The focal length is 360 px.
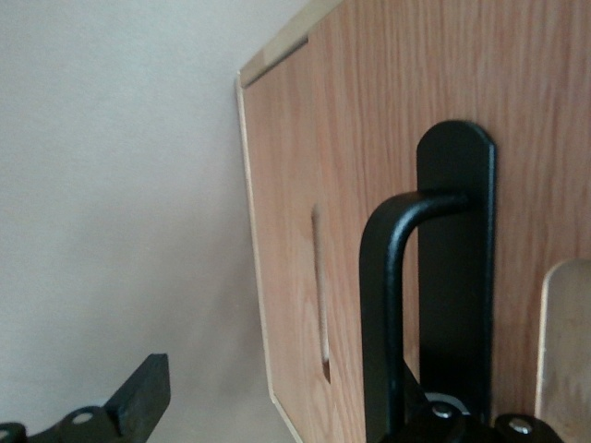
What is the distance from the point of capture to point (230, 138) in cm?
33.1

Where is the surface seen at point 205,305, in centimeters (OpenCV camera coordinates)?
(-9.0, 7.6, 34.6)

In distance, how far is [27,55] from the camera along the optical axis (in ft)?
0.865

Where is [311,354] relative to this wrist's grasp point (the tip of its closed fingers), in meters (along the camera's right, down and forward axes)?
(0.022, 0.040, 0.094)

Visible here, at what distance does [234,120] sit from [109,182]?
4.73 inches

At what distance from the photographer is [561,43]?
0.086 meters

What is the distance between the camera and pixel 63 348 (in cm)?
30.2

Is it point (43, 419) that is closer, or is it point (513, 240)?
point (513, 240)

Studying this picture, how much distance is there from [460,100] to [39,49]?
0.303 m

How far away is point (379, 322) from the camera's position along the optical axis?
0.101 metres

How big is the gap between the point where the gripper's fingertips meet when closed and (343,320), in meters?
0.051

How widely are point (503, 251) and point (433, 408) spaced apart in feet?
0.164

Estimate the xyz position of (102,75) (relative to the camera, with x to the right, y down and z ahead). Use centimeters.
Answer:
(-15.7, -12.1, 28.4)

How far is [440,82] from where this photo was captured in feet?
0.384

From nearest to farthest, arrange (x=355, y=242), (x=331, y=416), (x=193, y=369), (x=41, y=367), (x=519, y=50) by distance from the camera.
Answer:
(x=519, y=50), (x=355, y=242), (x=331, y=416), (x=41, y=367), (x=193, y=369)

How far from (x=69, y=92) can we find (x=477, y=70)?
0.294 meters

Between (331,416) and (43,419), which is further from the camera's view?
(43,419)

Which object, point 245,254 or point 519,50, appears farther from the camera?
point 245,254

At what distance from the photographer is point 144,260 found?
31.7 centimetres

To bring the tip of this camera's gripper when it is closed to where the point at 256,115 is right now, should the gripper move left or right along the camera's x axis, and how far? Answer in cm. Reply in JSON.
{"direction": "left", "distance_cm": 2.2}

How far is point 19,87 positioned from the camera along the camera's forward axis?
26.5 centimetres

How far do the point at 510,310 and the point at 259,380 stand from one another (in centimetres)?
32.6

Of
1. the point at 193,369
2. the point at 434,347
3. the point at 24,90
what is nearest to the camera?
the point at 434,347

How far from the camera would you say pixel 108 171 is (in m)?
0.296

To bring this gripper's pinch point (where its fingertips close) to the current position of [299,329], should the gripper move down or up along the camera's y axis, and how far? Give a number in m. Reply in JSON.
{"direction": "down", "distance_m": 0.026}

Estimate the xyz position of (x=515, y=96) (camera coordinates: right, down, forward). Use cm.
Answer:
(5.9, -3.5, 9.6)
